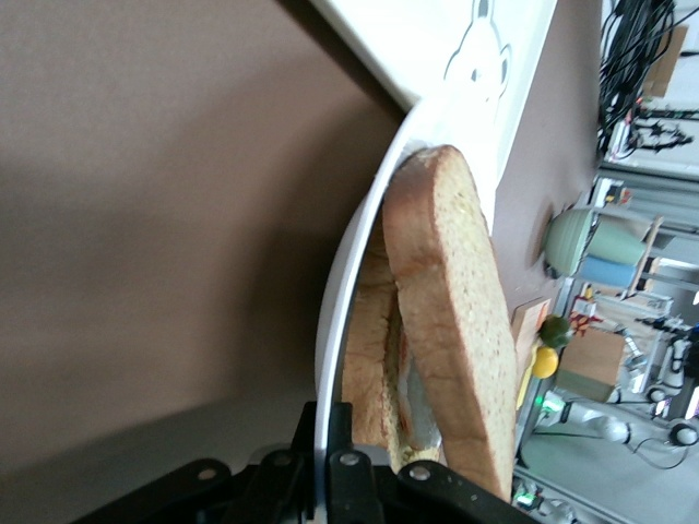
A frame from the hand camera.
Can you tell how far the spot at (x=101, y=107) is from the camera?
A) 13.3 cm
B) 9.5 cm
B)

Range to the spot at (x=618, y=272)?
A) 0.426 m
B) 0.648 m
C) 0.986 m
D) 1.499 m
C)

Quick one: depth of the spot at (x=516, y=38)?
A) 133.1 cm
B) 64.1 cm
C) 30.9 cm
C)

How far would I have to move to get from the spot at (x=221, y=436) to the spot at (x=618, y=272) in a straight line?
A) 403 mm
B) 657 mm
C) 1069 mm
C)

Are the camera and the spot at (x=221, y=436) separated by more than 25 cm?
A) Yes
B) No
B)

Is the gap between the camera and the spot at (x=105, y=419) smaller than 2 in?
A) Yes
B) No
B)

